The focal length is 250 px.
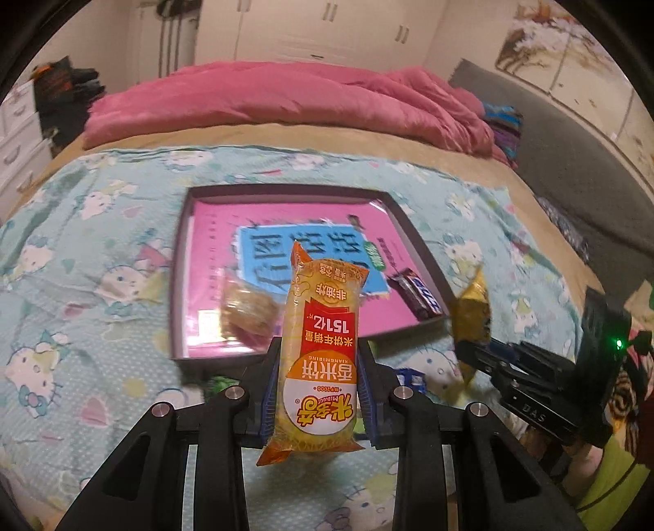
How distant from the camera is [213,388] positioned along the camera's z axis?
17.7 cm

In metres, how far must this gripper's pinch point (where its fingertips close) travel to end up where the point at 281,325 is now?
0.09

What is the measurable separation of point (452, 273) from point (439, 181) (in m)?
0.31

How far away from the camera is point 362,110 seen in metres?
0.61

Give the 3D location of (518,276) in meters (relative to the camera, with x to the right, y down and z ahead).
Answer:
(0.395, -0.007, 0.396)

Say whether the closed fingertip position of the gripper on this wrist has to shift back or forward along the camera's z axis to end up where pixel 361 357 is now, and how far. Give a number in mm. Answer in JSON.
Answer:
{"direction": "back", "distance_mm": 29}

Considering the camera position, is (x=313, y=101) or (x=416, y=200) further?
(x=313, y=101)

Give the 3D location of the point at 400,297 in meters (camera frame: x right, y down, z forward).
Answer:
(0.095, 0.021, 0.294)

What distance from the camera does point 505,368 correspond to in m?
0.15

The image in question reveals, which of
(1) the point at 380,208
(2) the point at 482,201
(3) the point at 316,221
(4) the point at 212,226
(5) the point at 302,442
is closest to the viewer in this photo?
(5) the point at 302,442

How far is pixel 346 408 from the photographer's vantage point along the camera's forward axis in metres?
0.09

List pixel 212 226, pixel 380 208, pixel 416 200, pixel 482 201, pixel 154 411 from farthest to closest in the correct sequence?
pixel 482 201 > pixel 416 200 > pixel 380 208 > pixel 212 226 > pixel 154 411

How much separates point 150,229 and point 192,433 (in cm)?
28.7

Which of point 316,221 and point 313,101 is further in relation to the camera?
point 313,101

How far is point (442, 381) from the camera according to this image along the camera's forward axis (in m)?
0.24

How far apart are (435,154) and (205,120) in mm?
688

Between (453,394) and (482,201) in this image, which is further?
(482,201)

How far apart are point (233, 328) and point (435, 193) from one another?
47.6 cm

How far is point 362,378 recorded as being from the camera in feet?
0.30

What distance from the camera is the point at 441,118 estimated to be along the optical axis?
756 mm

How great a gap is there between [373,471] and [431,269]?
0.25 metres

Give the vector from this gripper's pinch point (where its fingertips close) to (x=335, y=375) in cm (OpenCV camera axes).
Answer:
(0.5, 0.3, -3.6)

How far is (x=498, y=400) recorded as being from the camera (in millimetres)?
230

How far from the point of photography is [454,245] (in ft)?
1.27

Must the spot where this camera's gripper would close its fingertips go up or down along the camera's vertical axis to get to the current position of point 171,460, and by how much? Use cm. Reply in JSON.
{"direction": "down", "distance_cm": 1.7}

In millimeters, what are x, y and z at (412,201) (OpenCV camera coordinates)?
(169, -147, 434)

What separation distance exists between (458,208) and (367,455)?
0.50 metres
